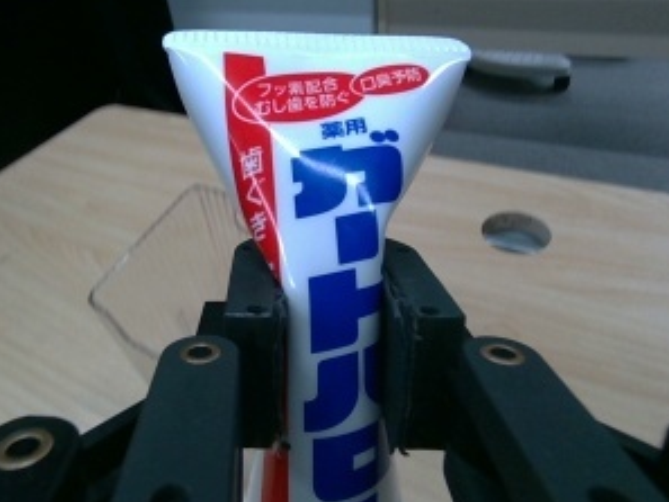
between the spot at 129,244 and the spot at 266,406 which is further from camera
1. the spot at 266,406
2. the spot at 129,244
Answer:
2.
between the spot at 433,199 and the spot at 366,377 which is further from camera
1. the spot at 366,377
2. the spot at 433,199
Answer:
2.
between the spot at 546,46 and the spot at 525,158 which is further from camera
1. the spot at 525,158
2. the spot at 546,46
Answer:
1.
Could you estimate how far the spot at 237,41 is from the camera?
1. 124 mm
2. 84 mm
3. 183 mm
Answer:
2.
